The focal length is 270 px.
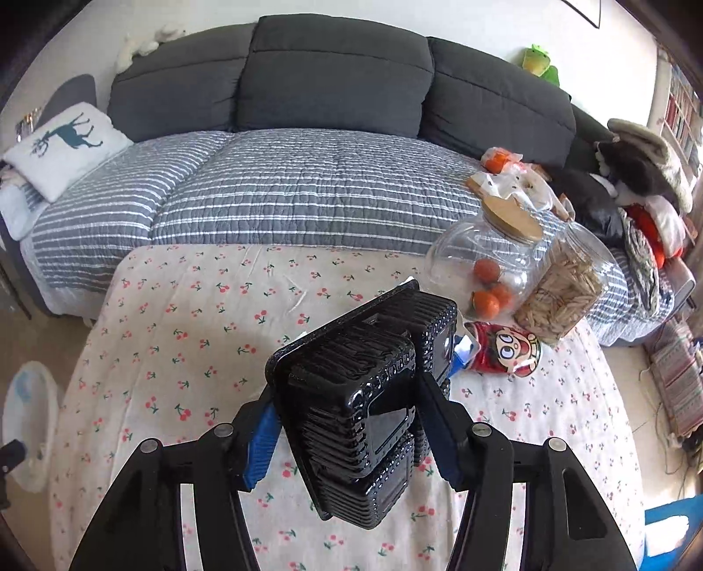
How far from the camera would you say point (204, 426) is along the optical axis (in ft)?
0.63

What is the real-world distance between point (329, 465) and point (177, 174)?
23.64 inches

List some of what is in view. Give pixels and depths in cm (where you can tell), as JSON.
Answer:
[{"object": "white deer-print pillow", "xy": [66, 145]}, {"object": "striped quilt", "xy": [286, 189], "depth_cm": 36.7}, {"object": "black ribbed plastic tray", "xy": [369, 395], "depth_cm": 8.6}, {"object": "grey sofa", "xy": [338, 75]}, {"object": "red cartoon-face wrapper", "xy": [505, 347], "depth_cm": 22.9}]

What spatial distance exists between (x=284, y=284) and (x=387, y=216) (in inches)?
6.82

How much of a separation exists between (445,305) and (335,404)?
0.269 ft

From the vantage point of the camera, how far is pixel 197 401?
20.4cm

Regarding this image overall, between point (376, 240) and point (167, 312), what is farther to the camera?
point (376, 240)

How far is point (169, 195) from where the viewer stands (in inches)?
14.81

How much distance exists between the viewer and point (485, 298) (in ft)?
0.96

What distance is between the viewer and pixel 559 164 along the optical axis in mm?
662

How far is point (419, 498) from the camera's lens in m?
0.17

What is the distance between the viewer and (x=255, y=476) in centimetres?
6.6

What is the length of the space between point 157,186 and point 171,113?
45.2 centimetres

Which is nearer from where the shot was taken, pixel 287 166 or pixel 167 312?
pixel 167 312

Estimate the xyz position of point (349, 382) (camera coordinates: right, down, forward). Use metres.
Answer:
(-0.001, 0.024, 0.085)

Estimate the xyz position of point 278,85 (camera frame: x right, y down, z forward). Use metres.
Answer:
(-0.216, -0.646, 0.560)

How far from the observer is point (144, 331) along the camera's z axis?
237 mm

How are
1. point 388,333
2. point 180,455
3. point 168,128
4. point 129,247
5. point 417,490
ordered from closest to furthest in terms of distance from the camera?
point 180,455 → point 388,333 → point 417,490 → point 129,247 → point 168,128
